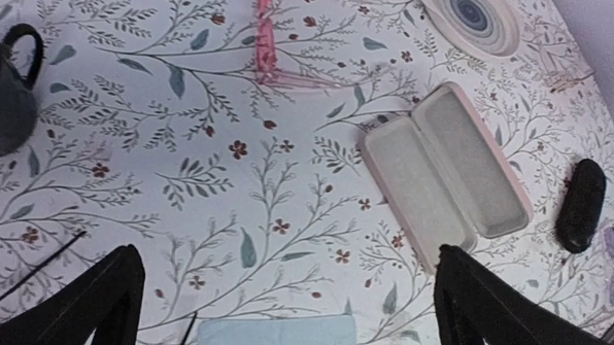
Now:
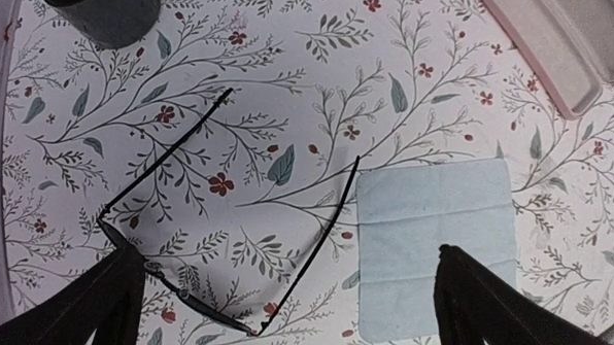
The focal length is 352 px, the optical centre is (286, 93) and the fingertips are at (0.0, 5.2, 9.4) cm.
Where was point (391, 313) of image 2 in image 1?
out of view
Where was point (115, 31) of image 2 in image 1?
out of view
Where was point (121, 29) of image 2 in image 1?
out of view
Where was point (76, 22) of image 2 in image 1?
out of view
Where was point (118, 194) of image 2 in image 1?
out of view
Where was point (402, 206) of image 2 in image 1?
out of view
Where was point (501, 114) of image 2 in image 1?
[356, 272]
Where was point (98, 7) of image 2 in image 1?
out of view
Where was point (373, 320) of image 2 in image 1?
out of view
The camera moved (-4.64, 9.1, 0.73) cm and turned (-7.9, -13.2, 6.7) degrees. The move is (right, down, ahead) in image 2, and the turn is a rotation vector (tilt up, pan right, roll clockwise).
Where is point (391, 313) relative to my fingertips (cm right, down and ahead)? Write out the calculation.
In image 1: out of view, so can't triangulate
Depth by eye ≈ 22.1 cm
Right of the camera ≈ 8.0 cm
Down from the camera ≈ 16.6 cm
Offset = (right, down, depth) - fingertips = (8.0, 16.6, 22.1) - (0.0, 5.2, 9.4) = (8.0, 11.4, 12.7) cm
If I closed now, would that point be between the fingertips? no
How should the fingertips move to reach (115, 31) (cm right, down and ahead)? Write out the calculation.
In image 1: out of view, so can't triangulate
Depth by eye ≈ 27.4 cm
Right of the camera ≈ -14.6 cm
Down from the camera ≈ -5.3 cm
Offset = (right, down, depth) - fingertips = (-14.6, -5.3, 27.4) - (0.0, 5.2, 9.4) = (-14.6, -10.5, 18.0) cm
If I closed now, would that point be between the fingertips? no
